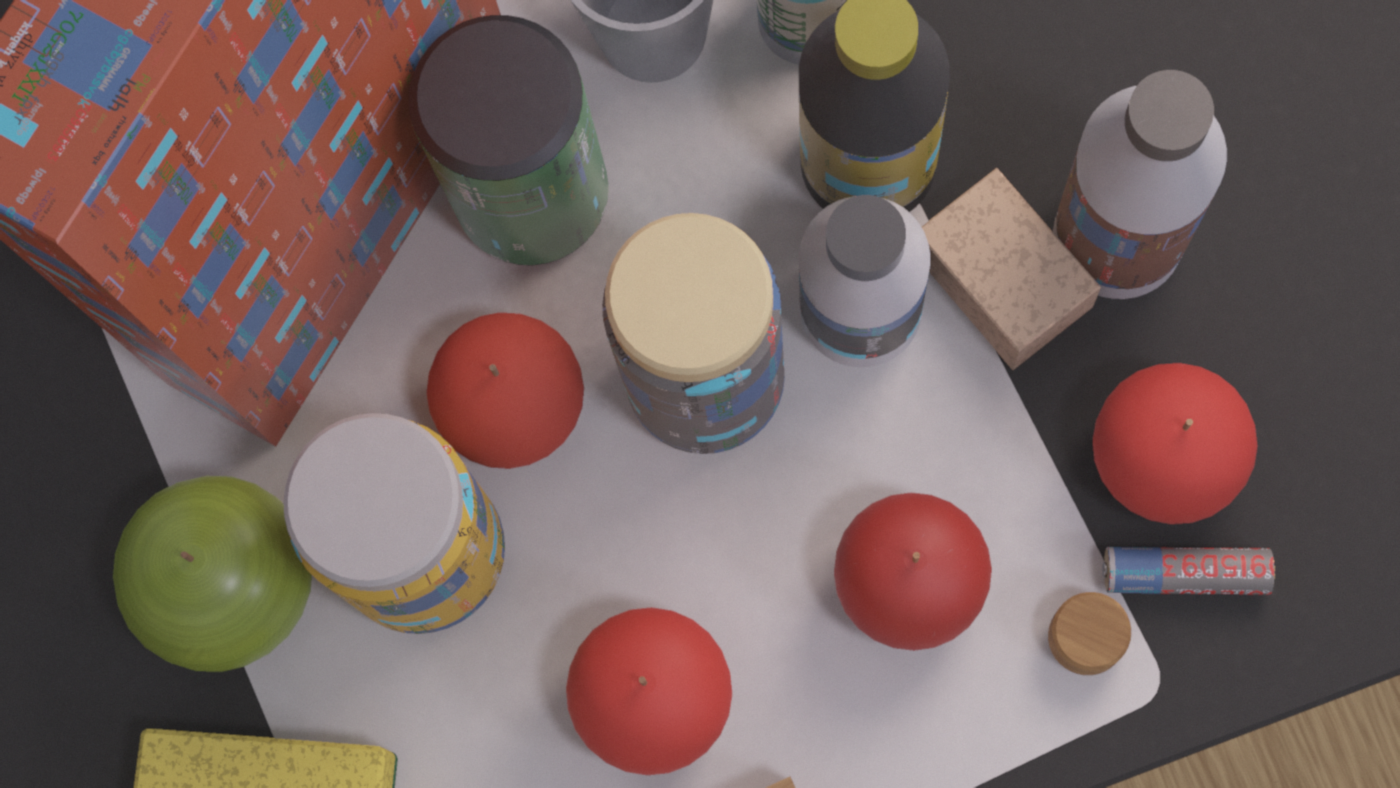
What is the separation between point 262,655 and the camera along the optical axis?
0.94 m

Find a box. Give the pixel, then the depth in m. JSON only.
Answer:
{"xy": [1007, 269], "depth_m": 0.961}

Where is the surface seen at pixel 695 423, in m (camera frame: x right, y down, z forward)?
(-0.002, 0.011, 0.920)

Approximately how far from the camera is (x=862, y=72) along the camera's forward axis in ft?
2.85

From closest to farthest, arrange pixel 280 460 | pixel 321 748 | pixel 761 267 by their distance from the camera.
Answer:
1. pixel 761 267
2. pixel 321 748
3. pixel 280 460

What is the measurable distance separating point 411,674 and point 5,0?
13.81 inches

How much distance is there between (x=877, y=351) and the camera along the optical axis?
0.96m

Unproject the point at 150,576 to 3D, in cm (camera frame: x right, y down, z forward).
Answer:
(-21.0, 7.0, 91.2)

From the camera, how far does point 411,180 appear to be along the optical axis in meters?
0.98

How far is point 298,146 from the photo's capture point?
84.3cm

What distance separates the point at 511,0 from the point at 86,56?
1.107 feet

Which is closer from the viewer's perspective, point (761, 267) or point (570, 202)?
point (761, 267)

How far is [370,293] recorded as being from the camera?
39.48 inches

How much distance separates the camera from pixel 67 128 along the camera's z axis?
0.71 m

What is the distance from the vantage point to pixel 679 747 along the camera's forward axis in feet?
2.98

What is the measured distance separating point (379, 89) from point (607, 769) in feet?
0.93

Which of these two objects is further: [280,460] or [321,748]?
[280,460]

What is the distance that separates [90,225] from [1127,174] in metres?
0.37
